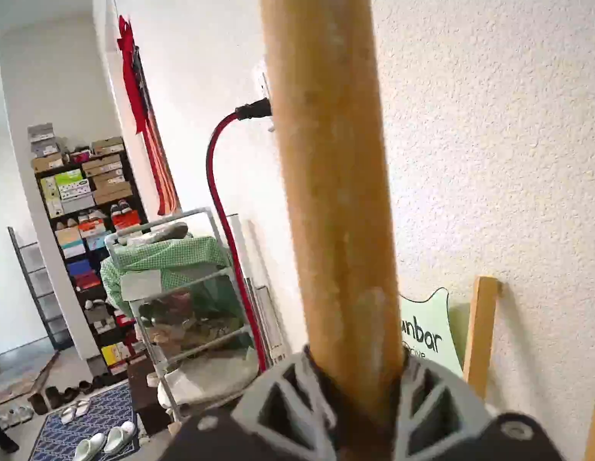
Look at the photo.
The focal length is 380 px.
Camera distance of the spot at (407, 21), in inches? No need to be exact. Tell me briefly.
Answer: Approximately 15 inches.
Depth to the spot at (356, 201), please. Report lengths in inches. No need to be exact. Tell me briefly.
Answer: Maybe 3 inches.
Please compute the straight-line distance between the spot at (460, 92) and the spot at (407, 21). Report lengths in inches. No need to be exact. Tell me briefly.
Answer: Estimated: 4 inches.
is the camera less than 60 inches away from the spot at (191, 370)
Answer: yep
